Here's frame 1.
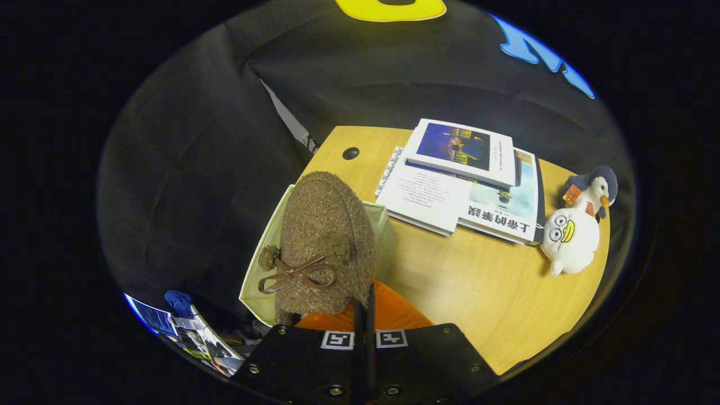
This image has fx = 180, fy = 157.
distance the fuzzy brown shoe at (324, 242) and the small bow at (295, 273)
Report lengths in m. ~0.032 m
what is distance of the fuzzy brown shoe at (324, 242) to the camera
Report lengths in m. ~0.118 m
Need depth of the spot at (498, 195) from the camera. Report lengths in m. ~0.301 m
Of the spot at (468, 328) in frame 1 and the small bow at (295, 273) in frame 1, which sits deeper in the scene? the spot at (468, 328) in frame 1
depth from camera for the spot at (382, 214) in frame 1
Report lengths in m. ~0.250 m
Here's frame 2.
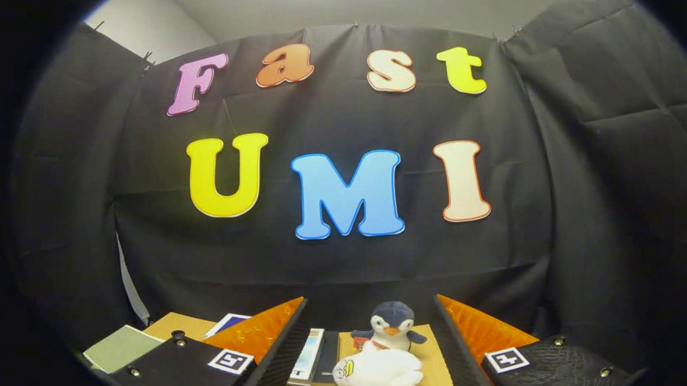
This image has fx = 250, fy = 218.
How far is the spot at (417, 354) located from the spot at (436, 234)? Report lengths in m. ~0.437 m
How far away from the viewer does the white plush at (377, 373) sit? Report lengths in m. ~0.351 m
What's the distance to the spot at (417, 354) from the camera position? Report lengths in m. ~0.503 m
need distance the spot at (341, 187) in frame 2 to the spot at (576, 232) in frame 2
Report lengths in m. ~0.828 m
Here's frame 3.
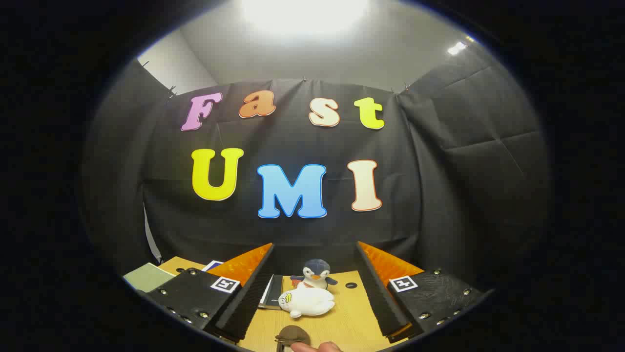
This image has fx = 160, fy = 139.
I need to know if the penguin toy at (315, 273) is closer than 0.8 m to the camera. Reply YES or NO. YES
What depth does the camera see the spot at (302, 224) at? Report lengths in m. ~0.776 m
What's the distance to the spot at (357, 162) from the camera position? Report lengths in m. ~0.860 m
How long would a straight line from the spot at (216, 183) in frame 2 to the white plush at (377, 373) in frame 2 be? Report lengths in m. ~0.832 m
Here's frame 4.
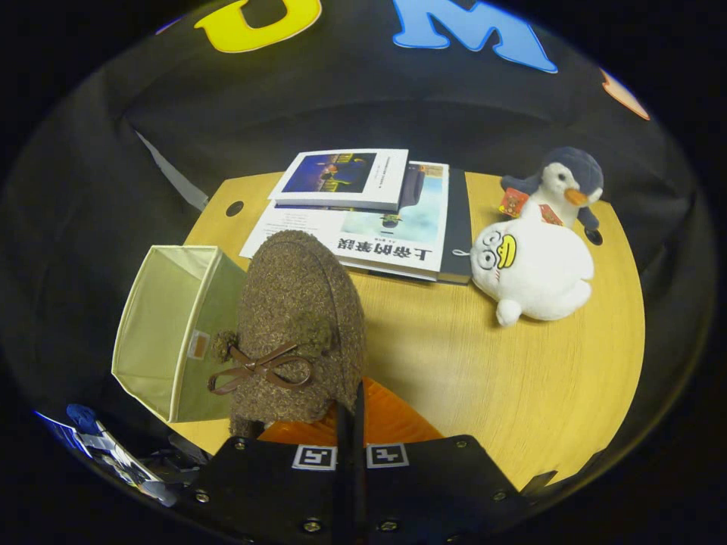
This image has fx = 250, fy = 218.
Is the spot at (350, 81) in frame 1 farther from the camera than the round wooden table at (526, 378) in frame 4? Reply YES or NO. YES
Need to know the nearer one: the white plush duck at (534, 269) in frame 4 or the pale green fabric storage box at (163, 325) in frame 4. the white plush duck
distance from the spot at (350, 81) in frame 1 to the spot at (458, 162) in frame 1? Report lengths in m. ~0.485 m
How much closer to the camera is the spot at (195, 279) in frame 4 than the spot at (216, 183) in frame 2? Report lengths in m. 0.398 m
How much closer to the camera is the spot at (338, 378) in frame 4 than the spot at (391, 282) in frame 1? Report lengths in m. 0.258 m
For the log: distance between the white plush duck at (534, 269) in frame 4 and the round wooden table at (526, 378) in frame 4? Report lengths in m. ~0.192 m
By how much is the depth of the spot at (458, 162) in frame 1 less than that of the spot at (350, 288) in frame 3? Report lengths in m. 0.214 m
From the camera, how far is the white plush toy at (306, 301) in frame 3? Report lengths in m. ~0.362 m
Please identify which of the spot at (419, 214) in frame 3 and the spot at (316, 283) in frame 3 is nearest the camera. the spot at (316, 283) in frame 3
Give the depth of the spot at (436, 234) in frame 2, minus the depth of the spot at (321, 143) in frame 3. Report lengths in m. -0.113 m
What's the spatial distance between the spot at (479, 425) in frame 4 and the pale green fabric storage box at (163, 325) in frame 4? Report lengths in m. ~0.576 m
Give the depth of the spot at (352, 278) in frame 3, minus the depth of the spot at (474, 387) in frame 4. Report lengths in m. 0.336 m
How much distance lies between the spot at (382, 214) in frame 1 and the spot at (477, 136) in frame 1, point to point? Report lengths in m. ~0.330 m
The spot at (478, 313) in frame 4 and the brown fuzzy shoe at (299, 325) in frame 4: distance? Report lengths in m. ~0.323 m
